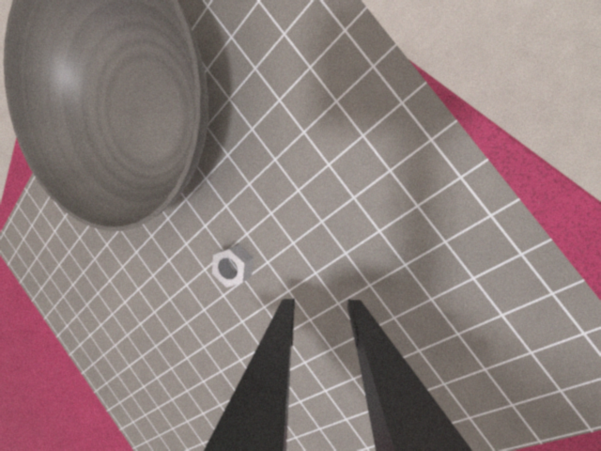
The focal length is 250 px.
Which way, and how far, should the hand shift sideways to be centered on the bowl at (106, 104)? Roughly is fine. Don't use digits.
Answer: seven inches left
Which way, and how far, should the hand shift sideways to be centered on the nut? Roughly is fine. Don't use digits.
Answer: three inches left
Which way, and how far, should the hand shift sideways to be centered on the spot at (170, 126)? Roughly is fine. Don't use digits.
Answer: four inches left
